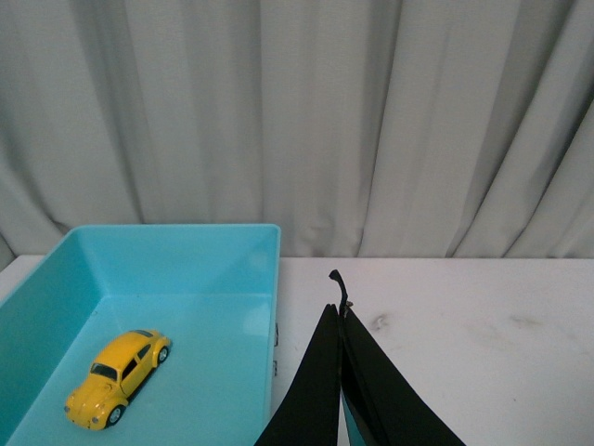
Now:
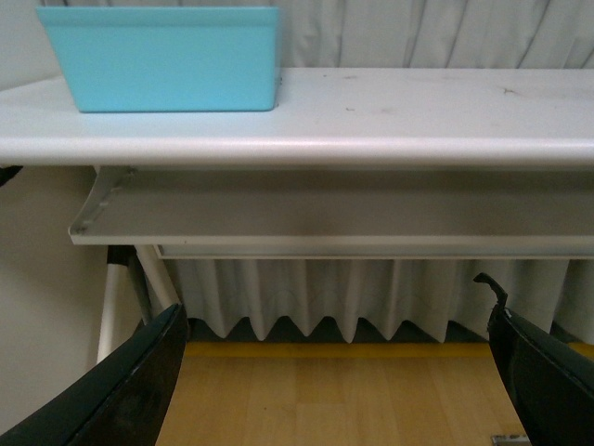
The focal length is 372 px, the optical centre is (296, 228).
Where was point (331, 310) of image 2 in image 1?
hidden
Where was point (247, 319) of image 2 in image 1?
hidden
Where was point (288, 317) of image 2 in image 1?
hidden
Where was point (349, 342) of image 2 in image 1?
hidden
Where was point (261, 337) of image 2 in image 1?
hidden
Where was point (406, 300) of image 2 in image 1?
hidden
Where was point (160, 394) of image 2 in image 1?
on the gripper
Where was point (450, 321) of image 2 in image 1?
hidden
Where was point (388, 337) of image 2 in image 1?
hidden
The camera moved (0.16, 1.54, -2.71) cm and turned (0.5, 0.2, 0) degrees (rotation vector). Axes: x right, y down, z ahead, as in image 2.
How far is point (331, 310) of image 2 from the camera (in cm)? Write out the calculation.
Same point in image 1: hidden, so can't triangulate
Depth by eye ≈ 93.4 cm
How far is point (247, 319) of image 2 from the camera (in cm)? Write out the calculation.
Same point in image 1: hidden, so can't triangulate
Depth by eye ≈ 97.3 cm
